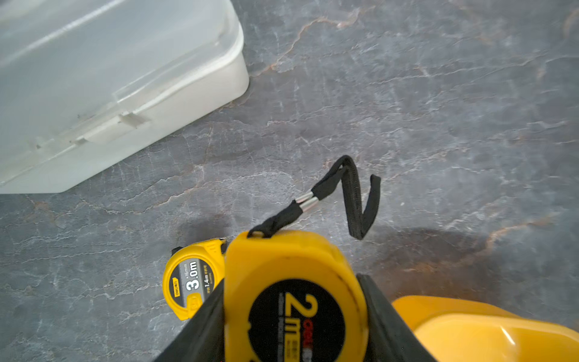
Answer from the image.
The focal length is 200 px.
Guess how far the spot at pixel 327,269 is from the lens. -> 7.2 centimeters
Check whether the spot at pixel 238,142 lies at a greater depth than the rounded yellow plastic tape measure seen at 292,265. Write 1 for yes and 0 for no. -> 1
How far are the spot at pixel 522,154 and the rounded yellow plastic tape measure seen at 292,265 from each other? -> 30.3 centimeters
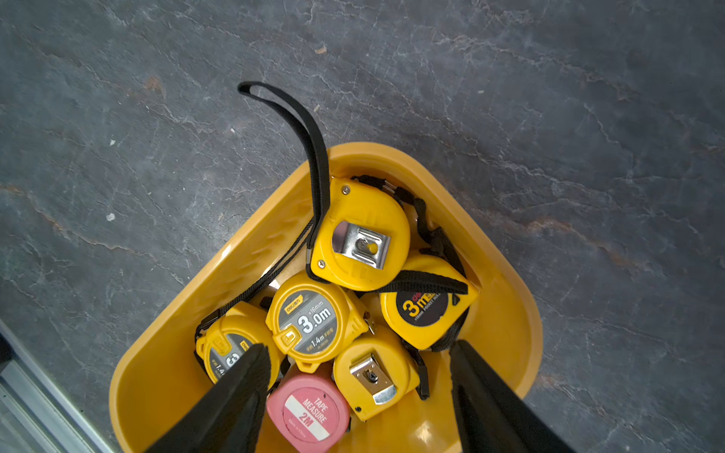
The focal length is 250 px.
Guess how far the yellow tape seen at 313,318 is from the lens. -> 17.3 centimeters
Check whether the strapped tape seen at 422,309 lies at a greater depth than the spot at pixel 67,248. Write 1 for yes and 0 for no. -> 0
How far are the pink tape seen at 307,410 and the half-hidden tape seen at 227,344 from each other? -> 7.6 centimeters
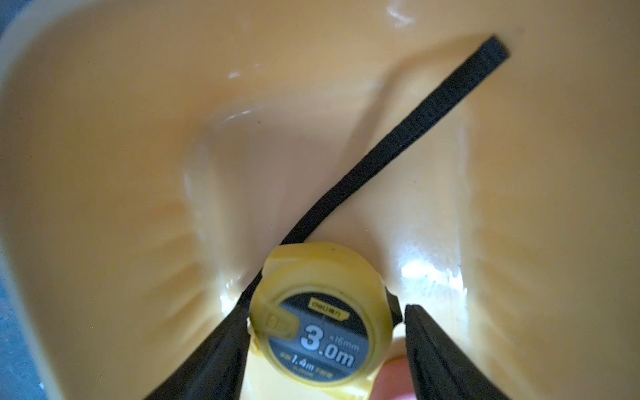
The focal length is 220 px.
Guess how far the tape measure seen at 322,322 is from the lens. -> 8.8 centimeters
How far are the spot at pixel 413,170 and the tape measure seen at 322,322 from each other? -> 7.3 centimeters
